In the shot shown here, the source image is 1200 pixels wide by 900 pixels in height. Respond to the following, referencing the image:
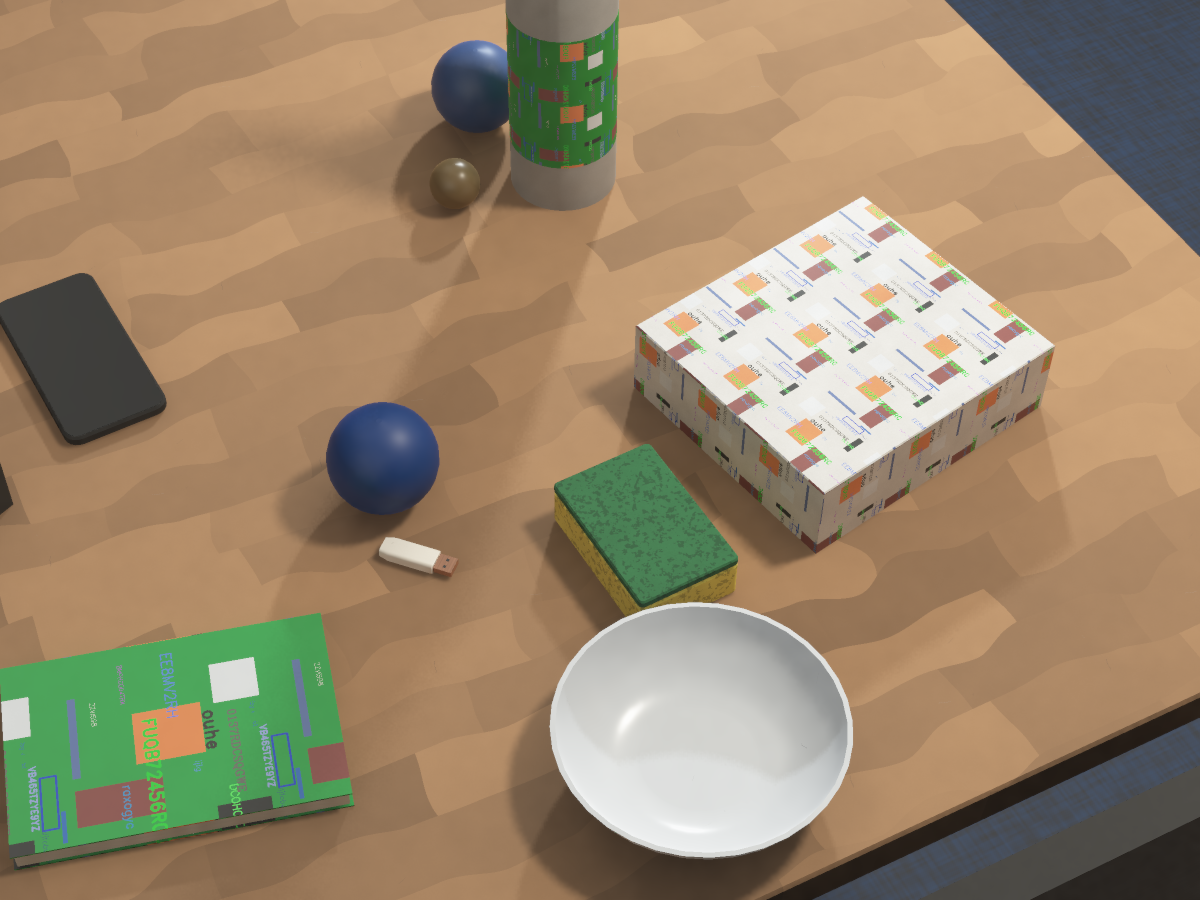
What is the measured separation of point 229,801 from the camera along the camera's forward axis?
1.181 metres

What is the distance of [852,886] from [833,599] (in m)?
0.905

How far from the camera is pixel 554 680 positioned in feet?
4.107

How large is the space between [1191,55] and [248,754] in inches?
85.87

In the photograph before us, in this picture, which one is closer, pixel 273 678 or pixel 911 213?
pixel 273 678

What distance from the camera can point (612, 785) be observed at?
1.195 meters

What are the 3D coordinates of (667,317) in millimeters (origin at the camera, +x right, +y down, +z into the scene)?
(43, -85, 1366)

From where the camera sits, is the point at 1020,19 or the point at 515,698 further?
the point at 1020,19

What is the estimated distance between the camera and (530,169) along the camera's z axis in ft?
4.912

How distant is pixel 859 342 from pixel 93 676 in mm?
514

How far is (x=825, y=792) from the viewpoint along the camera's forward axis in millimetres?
1167

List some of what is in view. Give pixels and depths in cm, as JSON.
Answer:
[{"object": "bowl", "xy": [701, 730], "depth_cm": 122.5}, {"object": "box", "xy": [840, 370], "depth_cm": 133.6}]

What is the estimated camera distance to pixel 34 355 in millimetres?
1409

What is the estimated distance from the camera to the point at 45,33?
5.392 feet

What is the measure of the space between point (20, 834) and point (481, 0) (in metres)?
0.792

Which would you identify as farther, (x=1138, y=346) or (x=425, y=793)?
(x=1138, y=346)

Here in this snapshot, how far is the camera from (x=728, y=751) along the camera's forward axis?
1216 millimetres

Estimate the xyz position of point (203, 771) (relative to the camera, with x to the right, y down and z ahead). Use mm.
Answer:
(-222, 180, 1193)
